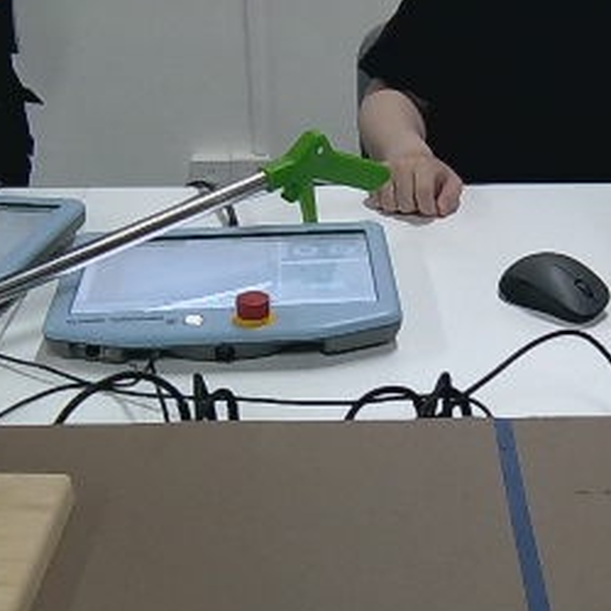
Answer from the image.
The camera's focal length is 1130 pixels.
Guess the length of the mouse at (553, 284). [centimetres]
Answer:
9.8 cm
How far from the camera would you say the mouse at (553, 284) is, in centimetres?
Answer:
100.9 cm
